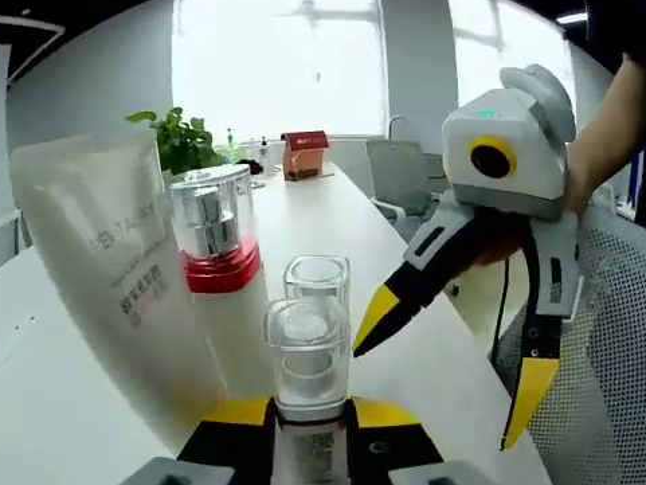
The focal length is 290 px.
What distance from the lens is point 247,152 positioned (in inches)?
64.17

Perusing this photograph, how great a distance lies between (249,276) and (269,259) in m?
0.308

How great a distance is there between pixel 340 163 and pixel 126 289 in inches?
90.90

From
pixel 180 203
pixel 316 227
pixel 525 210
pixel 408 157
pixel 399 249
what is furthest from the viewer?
pixel 408 157

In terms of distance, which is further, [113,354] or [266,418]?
[266,418]

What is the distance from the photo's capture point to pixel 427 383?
0.652 feet

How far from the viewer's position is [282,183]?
1082 mm

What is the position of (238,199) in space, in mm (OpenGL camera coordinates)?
(-37, 19, -120)

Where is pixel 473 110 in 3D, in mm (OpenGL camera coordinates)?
(80, 72, -125)

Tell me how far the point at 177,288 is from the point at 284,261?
1.082ft

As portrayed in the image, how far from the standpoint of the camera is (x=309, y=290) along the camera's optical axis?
4.51 inches

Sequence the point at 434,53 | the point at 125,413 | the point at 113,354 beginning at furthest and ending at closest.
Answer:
the point at 434,53 → the point at 125,413 → the point at 113,354

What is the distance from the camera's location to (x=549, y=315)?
10.9cm

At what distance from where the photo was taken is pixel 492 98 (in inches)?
4.87

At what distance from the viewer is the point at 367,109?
219.6 centimetres

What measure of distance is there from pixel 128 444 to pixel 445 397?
24.8 centimetres

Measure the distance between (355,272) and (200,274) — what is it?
0.289m

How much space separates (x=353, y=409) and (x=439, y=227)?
0.437 feet

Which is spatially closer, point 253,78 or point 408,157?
point 408,157

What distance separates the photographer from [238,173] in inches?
4.64

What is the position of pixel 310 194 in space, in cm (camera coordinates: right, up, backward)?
(-3.6, 14.9, -86.7)

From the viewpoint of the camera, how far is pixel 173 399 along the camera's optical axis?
7.4cm

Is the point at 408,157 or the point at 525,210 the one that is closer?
the point at 525,210
